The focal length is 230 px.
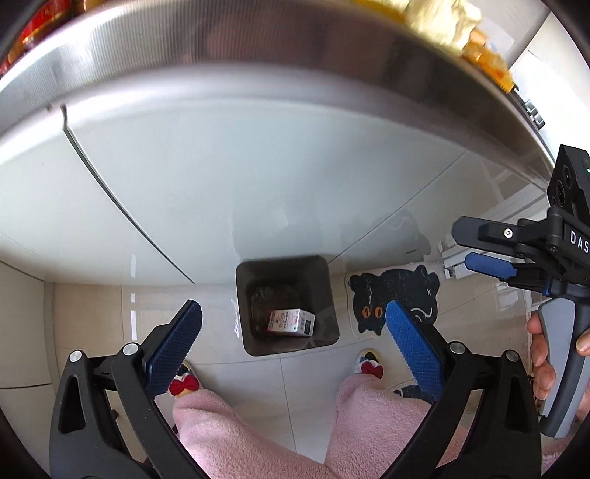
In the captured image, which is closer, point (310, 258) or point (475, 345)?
point (310, 258)

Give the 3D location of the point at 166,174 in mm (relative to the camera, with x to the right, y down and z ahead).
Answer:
(-117, -57, 176)

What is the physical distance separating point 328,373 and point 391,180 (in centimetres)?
75.9

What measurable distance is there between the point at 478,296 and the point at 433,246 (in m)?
0.824

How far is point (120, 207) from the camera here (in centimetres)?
20.4

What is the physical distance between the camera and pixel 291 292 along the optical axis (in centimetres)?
64.2

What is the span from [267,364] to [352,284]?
454mm

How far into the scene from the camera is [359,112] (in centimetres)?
14.5

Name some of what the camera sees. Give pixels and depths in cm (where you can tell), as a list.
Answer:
- crumpled clear wrapper (263,295)
- dark square trash bin (326,295): 48.2 cm
- pale glossy tiled floor (92,317)
- black cat-shaped mat (394,295)

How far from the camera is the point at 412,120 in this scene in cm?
15.4

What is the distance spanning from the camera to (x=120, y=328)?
61.3cm

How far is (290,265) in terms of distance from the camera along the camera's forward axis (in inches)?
20.59

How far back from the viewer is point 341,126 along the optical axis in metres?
0.157

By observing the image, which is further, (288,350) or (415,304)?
(415,304)

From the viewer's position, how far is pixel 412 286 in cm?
94.9

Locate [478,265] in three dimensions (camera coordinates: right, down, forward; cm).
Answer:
(18.3, 2.8, 17.1)

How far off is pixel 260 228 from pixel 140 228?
17.7cm

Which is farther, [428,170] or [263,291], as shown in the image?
[263,291]
